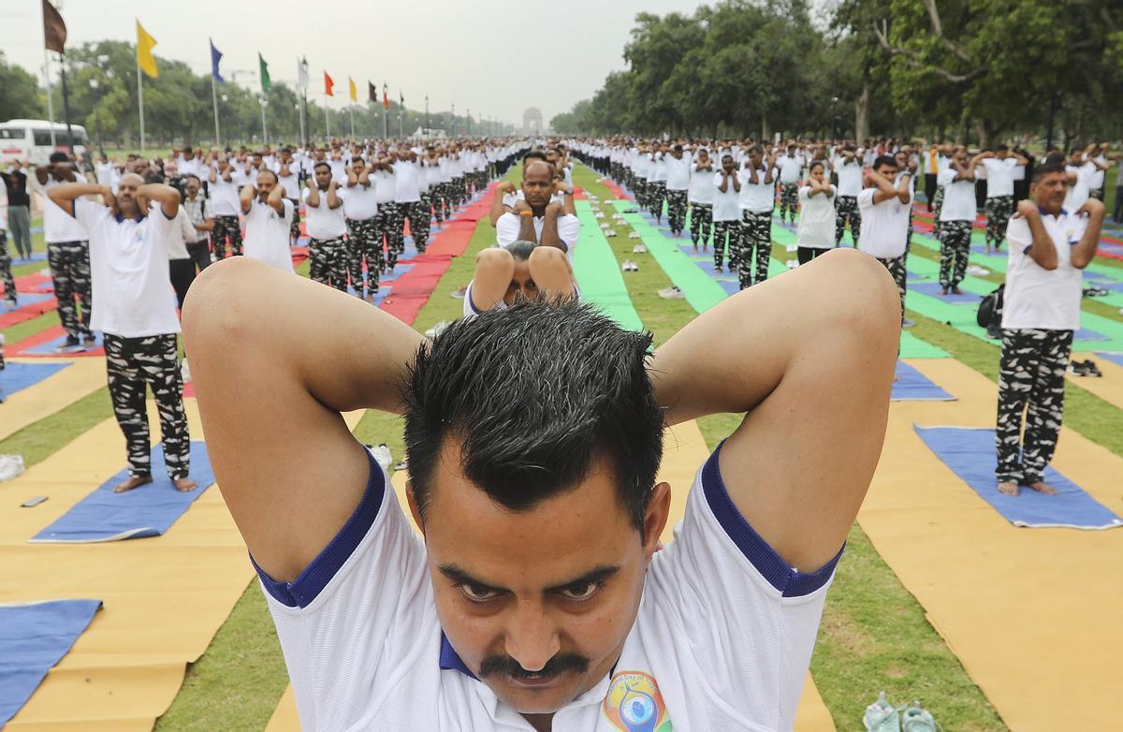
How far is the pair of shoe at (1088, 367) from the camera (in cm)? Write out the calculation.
Edges: (1071, 369), (1101, 370)
True size parallel to the image plane ≈ 29.0 cm
Size in pixels = √((1101 - 1071)² + (370 - 369)²) = 30 px
Focal length ≈ 790 px
Depth = focal length × true size / size in pixels = 790 × 29.0 / 30 = 763.7 cm
